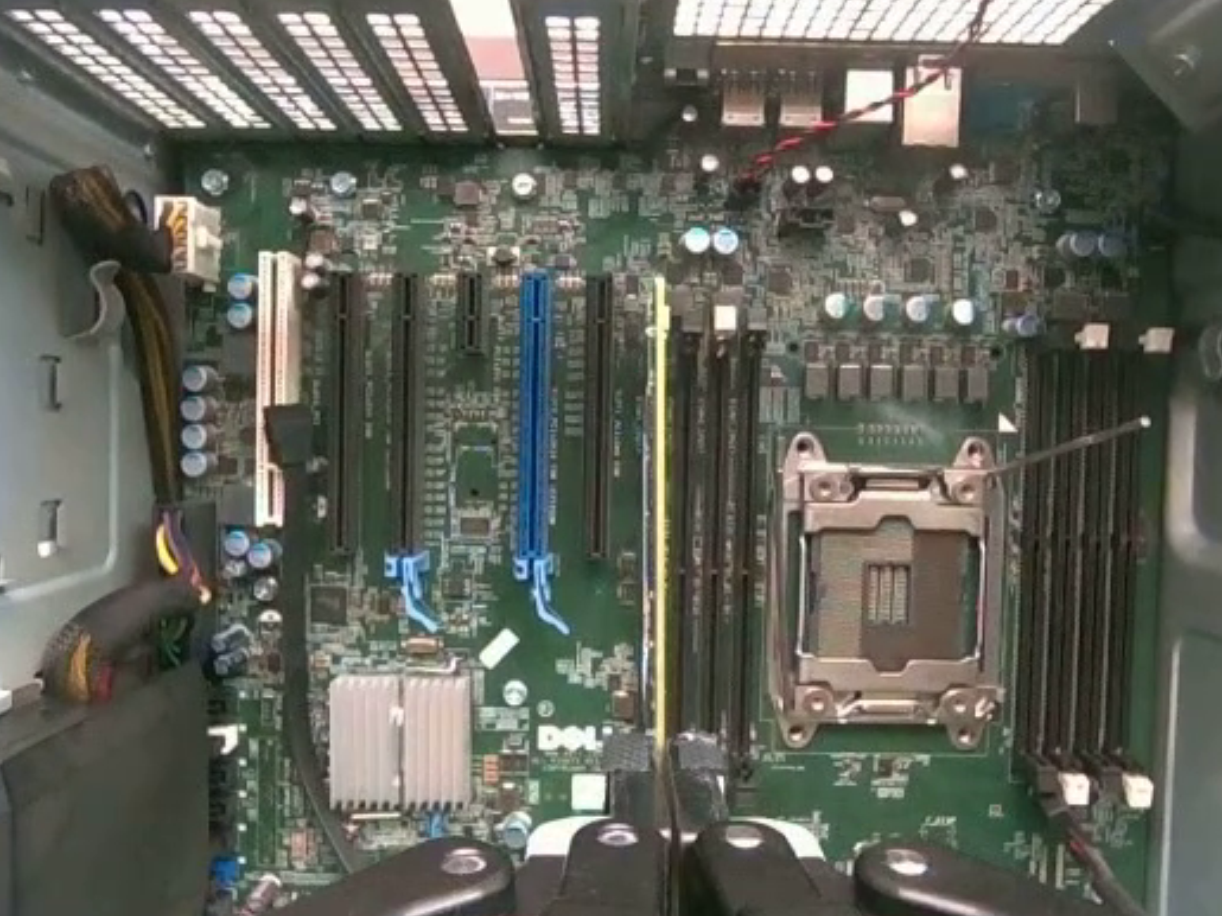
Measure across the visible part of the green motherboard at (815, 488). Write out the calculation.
True size ≈ 31.8 cm
Edge pixels: (196, 490), (1162, 487)
Size in the image = √((1162 - 196)² + (490 - 487)²) = 966 px
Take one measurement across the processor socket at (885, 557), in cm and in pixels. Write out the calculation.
True size ≈ 8.3 cm
Edge pixels: (884, 721), (887, 465)
Size in the image = √((887 - 884)² + (721 - 465)²) = 256 px
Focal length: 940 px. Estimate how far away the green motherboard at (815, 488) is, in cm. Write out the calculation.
Distance from the camera = focal length · true size / size in the image = 940 · 31.8 / 966 = 30.9 cm
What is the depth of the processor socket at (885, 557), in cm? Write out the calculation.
Distance from the camera = focal length · true size / size in the image = 940 · 8.3 / 256 = 30.5 cm
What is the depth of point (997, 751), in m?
0.308
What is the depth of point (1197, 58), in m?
0.232
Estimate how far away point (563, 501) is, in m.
0.305
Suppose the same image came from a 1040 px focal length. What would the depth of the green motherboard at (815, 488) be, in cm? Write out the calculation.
Distance from the camera = focal length · true size / size in the image = 1040 · 31.8 / 966 = 34.2 cm
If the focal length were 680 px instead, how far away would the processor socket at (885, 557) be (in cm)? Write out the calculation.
Distance from the camera = focal length · true size / size in the image = 680 · 8.3 / 256 = 22.0 cm
